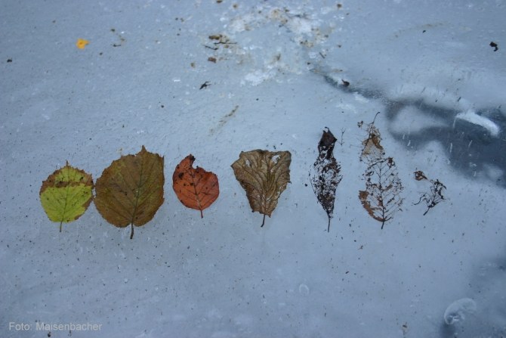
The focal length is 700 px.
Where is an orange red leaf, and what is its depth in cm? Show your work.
Location: (195, 185)
Edge pixels: (179, 163), (208, 206)
Size in pixels = sqrt((208 - 179)^2 + (206 - 163)^2) = 52 px
Real size: about 6.0 cm
Distance from the camera = focal length * real size / size in pixels = 700 * 6.0 / 52 = 80.8 cm
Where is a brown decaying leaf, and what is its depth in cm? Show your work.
Location: (380, 179)
Edge pixels: (377, 114), (381, 227)
Size in pixels = sqrt((381 - 377)^2 + (227 - 114)^2) = 113 px
Real size: about 13.2 cm
Distance from the camera = focal length * real size / size in pixels = 700 * 13.2 / 113 = 81.8 cm
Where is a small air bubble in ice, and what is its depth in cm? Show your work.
Location: (459, 310)
Edge pixels: (445, 320), (473, 301)
Size in pixels = sqrt((473 - 445)^2 + (320 - 301)^2) = 34 px
Real size: about 3.8 cm
Distance from the camera = focal length * real size / size in pixels = 700 * 3.8 / 34 = 78.2 cm
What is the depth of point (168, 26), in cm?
88.3
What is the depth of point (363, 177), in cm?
81.7
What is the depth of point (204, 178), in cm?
80.7
